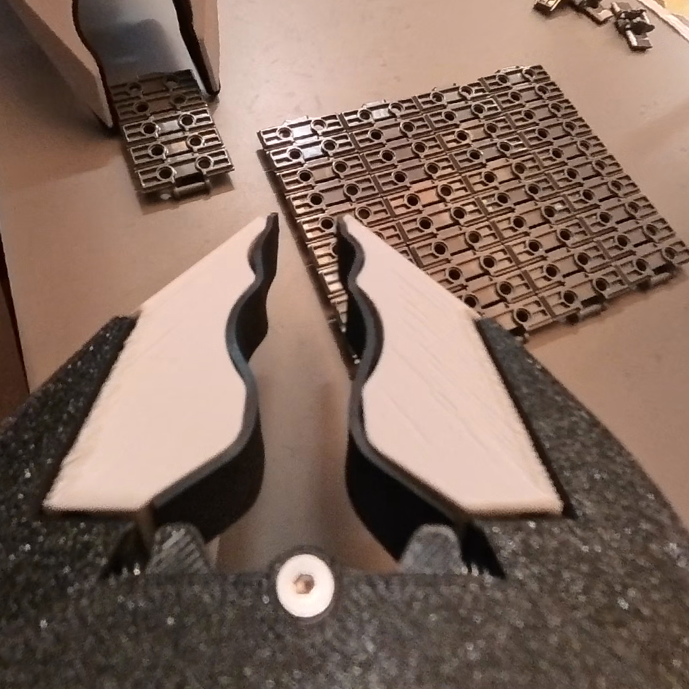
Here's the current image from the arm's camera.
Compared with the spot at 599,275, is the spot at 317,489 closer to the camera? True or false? True
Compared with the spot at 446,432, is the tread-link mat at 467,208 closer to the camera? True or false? False
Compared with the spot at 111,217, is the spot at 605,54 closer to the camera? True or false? False
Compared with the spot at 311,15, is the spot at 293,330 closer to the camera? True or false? True
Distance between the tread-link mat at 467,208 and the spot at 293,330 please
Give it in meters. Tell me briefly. Looks like 0.090 metres.
